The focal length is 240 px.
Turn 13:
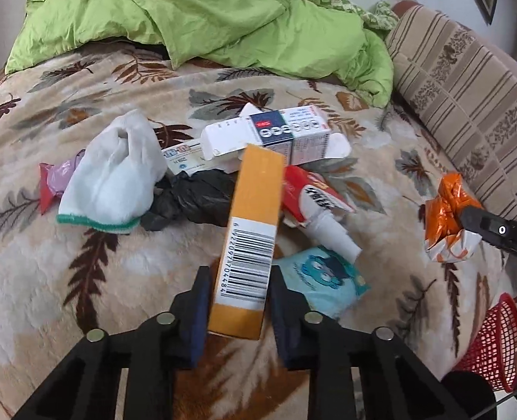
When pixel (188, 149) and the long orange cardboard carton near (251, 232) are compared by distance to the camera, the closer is the long orange cardboard carton near (251, 232).
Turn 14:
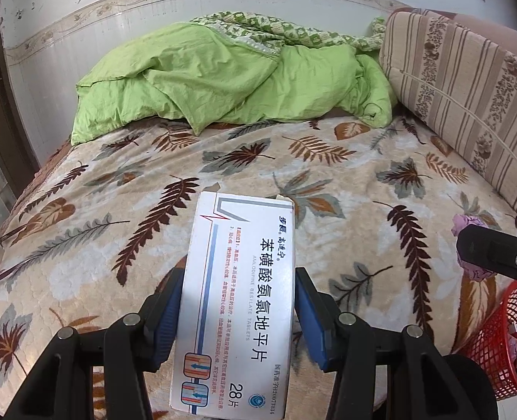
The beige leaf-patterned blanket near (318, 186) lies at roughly 40.4 cm from the camera.
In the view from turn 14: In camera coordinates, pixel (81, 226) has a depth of 32.0 cm.
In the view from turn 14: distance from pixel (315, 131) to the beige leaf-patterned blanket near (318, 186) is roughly 26.2 cm
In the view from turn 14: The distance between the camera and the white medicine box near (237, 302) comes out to 9.6 cm.
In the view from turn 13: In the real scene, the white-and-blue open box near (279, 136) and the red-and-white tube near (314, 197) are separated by 5.8 cm, point to point.
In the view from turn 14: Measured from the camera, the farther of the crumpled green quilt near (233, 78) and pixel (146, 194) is the crumpled green quilt near (233, 78).
